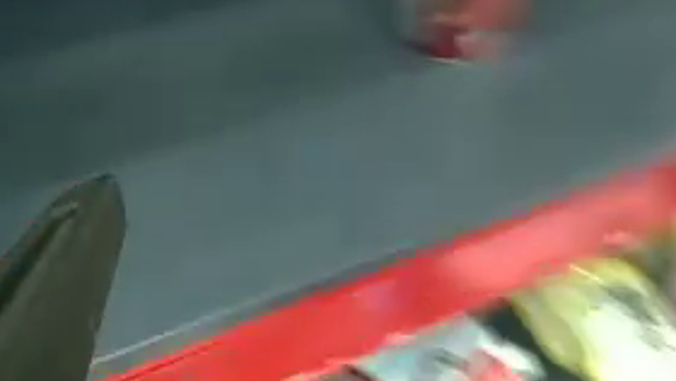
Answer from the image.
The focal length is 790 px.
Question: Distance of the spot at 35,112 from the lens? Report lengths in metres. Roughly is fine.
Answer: About 0.51 metres.

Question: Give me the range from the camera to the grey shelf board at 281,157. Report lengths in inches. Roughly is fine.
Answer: About 18 inches.

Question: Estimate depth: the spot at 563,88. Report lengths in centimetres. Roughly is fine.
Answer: About 51 centimetres.

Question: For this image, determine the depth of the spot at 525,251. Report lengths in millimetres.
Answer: About 420 millimetres.

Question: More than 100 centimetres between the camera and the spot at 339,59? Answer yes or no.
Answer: No.

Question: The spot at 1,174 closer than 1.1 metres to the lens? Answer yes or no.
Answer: Yes.

